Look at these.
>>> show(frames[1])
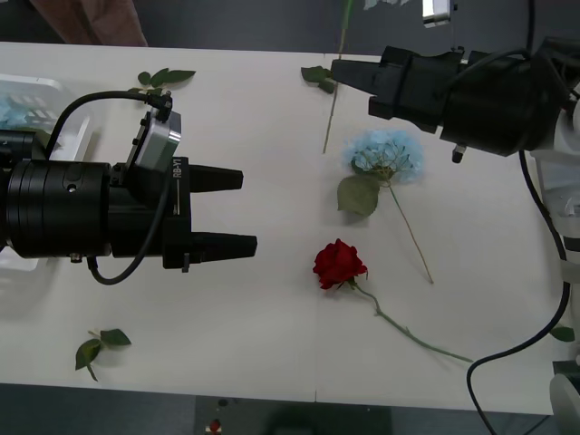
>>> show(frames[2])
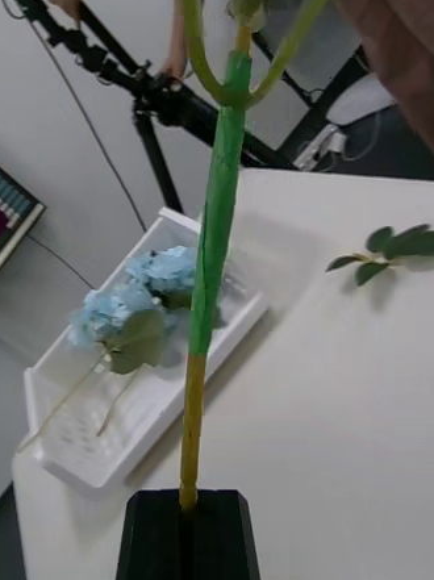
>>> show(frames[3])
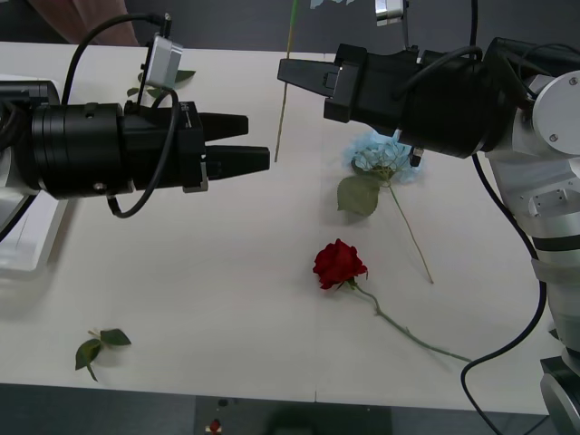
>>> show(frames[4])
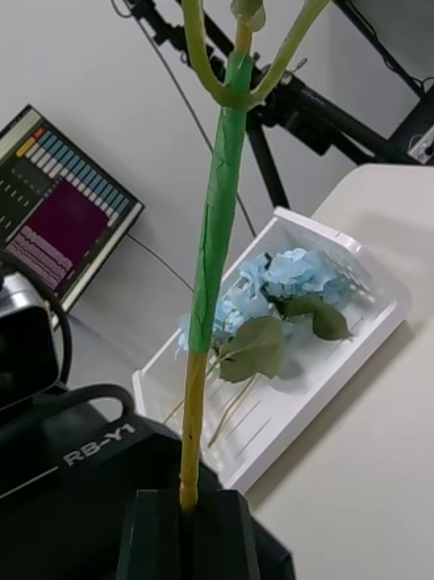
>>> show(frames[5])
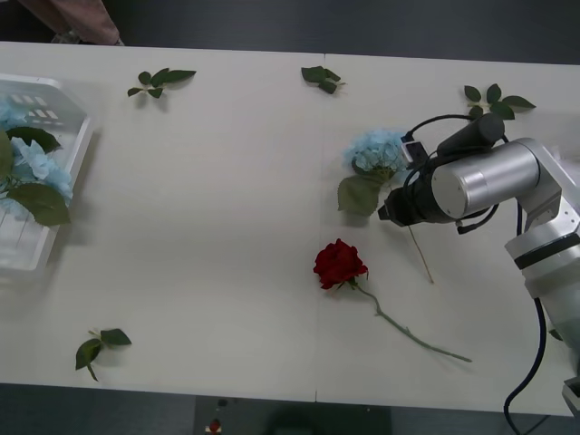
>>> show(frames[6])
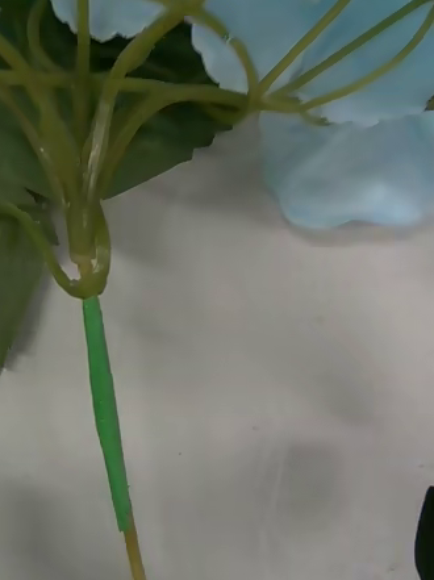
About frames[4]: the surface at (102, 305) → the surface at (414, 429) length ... 193.6 cm.
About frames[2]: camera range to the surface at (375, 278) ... 60.6 cm.
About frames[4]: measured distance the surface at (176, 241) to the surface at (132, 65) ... 78.1 cm.
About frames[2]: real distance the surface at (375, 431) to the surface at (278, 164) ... 72.6 cm.
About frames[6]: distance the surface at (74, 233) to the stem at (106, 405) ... 3.1 cm.
